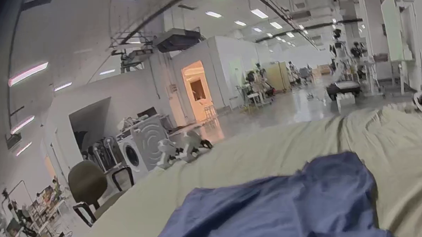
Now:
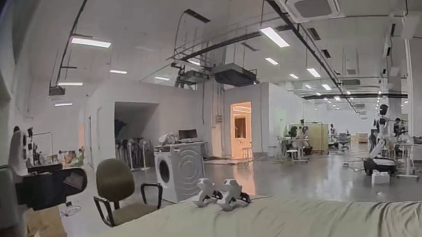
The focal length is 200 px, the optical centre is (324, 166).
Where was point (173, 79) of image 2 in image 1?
[117, 68]
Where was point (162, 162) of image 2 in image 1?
[127, 148]
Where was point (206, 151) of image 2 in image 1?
[170, 124]
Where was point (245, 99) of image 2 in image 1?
[195, 60]
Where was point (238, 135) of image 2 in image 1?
[197, 98]
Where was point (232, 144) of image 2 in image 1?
[193, 109]
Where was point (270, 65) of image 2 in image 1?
[212, 19]
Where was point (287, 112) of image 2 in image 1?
[240, 60]
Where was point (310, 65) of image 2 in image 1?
[254, 7]
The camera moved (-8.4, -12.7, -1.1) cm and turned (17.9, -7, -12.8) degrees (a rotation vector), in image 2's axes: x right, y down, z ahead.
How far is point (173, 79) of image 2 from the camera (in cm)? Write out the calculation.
Same point in image 1: (117, 68)
Lens distortion: too large to triangulate
Depth ≈ 587.7 cm
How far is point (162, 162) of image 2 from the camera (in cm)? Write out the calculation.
Same point in image 1: (127, 148)
Lens distortion: too large to triangulate
Depth ≈ 230.6 cm
